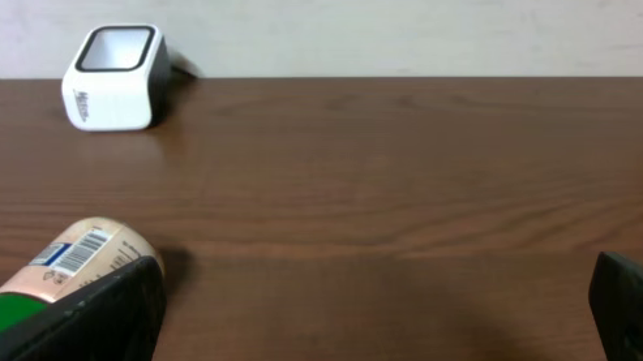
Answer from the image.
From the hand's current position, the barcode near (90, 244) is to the left.
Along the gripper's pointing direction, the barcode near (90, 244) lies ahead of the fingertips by 5 inches.
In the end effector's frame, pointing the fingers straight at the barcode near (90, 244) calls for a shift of 6 inches left and 3 inches down.
